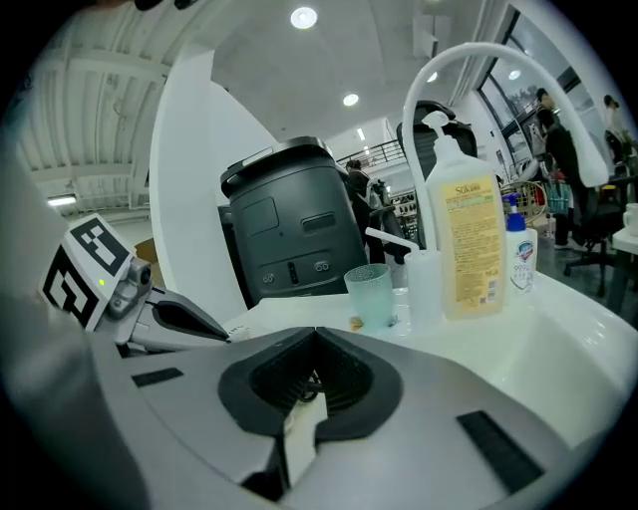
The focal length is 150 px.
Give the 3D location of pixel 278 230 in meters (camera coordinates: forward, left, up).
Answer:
(0.557, 0.151, 0.087)

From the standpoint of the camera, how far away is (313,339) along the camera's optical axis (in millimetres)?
100

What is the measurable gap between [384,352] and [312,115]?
6.156 metres

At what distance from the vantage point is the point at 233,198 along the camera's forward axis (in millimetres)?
603

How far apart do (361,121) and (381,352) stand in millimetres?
6674

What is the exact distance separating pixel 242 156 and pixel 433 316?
2.688m

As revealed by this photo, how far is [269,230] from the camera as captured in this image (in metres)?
0.565

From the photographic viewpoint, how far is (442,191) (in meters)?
0.150

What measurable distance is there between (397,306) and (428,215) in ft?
0.570

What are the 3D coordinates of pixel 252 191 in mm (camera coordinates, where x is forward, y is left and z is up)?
(561, 267, 252)

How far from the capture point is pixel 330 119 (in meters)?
4.208

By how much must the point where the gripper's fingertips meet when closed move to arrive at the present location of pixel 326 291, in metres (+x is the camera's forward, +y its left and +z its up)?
(0.451, -0.038, -0.091)

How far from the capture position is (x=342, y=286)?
1.804 feet

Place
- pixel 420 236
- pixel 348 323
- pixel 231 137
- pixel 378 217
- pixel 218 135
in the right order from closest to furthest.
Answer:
pixel 348 323
pixel 420 236
pixel 378 217
pixel 218 135
pixel 231 137

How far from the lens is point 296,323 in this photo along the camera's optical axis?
0.317m

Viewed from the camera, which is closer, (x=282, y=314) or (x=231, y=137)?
(x=282, y=314)

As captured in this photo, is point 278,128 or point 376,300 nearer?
point 376,300

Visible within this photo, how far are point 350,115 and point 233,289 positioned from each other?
6.235 meters

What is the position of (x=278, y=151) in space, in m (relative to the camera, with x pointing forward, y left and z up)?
(0.462, 0.139, 0.358)

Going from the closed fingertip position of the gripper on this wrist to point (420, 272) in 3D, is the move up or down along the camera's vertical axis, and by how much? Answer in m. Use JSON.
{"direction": "up", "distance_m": 0.025}

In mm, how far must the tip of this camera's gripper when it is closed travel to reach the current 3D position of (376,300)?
153

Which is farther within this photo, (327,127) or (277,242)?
(327,127)

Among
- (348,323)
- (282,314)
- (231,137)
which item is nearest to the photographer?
(348,323)

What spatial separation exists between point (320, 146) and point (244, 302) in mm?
702

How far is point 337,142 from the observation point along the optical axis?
5042 millimetres

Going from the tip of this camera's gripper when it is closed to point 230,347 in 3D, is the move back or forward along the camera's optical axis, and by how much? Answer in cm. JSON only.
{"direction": "back", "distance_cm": 4.5}

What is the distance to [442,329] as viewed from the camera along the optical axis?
0.576 feet
